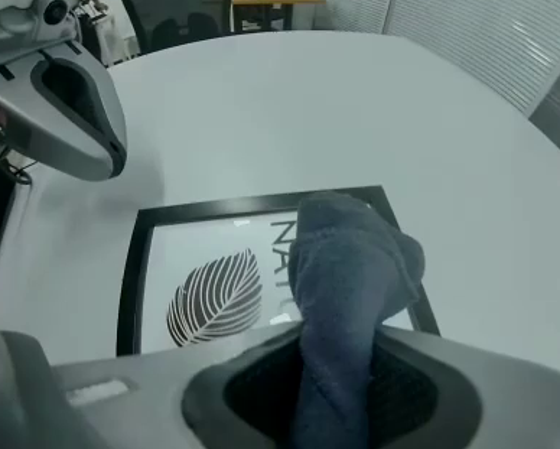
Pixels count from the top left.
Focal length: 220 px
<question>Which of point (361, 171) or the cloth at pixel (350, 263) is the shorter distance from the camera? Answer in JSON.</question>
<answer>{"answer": "cloth at pixel (350, 263)"}</answer>
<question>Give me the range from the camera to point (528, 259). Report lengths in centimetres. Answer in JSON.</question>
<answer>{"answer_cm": 13.3}</answer>
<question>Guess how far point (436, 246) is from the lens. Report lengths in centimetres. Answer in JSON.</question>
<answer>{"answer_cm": 15.2}</answer>
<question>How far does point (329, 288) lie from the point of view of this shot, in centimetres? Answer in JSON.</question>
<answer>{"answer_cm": 8.7}</answer>
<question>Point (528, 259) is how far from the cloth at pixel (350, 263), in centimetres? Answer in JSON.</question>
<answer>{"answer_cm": 22.4}</answer>
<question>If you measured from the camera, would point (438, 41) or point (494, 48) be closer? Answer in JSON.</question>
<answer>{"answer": "point (494, 48)"}</answer>
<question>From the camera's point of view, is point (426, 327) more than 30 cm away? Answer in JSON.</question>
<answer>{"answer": false}</answer>
